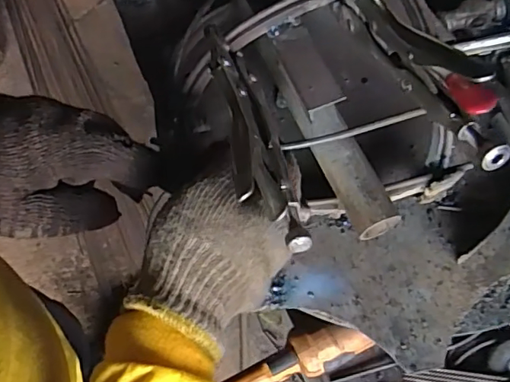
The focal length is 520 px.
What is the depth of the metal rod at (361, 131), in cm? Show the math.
Opposite edges: (281, 149), (425, 112)
Actual size ≈ 9.9 cm
Size in the image = sqrt((425 - 281)^2 + (149 - 112)^2) = 149 px
Distance = focal length * actual size / size in the image = 520 * 9.9 / 149 = 34.6 cm
